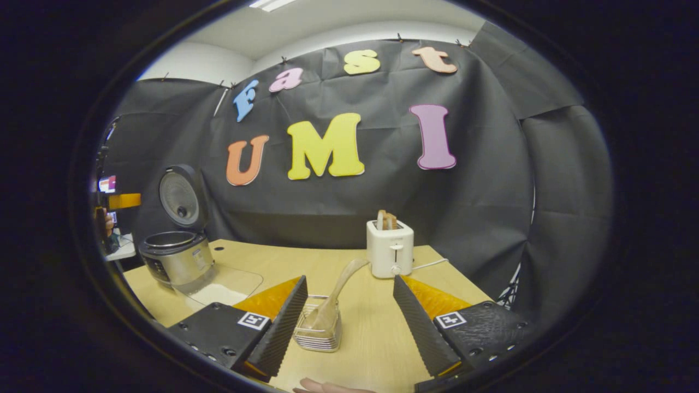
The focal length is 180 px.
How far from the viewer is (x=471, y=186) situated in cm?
58.6

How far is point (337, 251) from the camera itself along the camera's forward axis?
756mm

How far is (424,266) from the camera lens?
0.546m

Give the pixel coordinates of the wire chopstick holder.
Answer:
[318,335]

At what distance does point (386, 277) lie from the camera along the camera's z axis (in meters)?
0.493

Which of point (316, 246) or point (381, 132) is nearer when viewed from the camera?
point (381, 132)

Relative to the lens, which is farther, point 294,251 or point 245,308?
point 294,251

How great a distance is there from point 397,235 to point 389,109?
592 millimetres

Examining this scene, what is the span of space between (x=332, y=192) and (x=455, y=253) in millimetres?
606

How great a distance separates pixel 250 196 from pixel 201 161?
2.432 feet

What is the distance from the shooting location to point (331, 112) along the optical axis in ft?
2.382

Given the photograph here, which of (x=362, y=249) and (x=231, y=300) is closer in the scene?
(x=231, y=300)

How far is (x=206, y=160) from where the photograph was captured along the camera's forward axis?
3.300 ft

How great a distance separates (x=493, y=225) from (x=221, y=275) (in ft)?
3.514

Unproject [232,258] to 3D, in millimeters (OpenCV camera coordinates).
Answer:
(-495, 226, 631)

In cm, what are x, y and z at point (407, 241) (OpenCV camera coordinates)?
(16.7, 9.0, 47.5)

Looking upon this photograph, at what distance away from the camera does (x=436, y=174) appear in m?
0.622

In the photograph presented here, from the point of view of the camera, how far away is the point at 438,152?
59.2 cm
